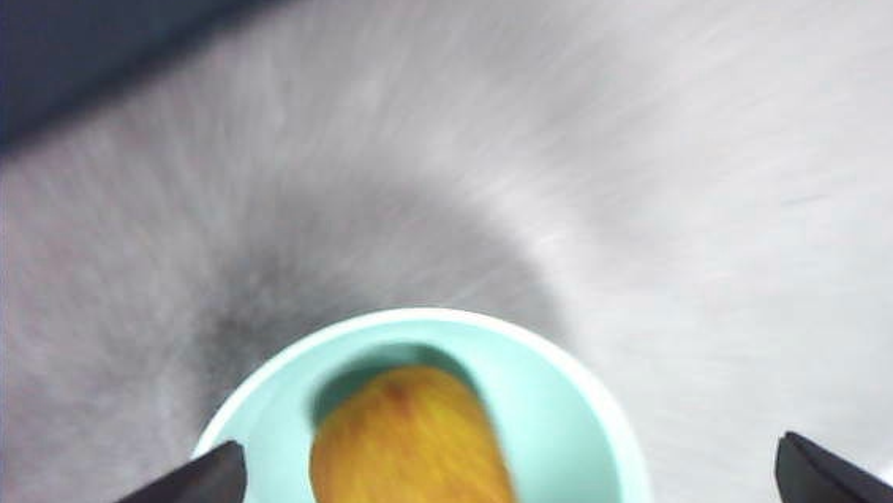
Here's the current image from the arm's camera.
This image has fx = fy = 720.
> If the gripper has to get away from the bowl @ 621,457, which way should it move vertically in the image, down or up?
up
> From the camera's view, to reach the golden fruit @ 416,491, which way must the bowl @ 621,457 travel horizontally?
left
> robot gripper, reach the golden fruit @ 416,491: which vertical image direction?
down
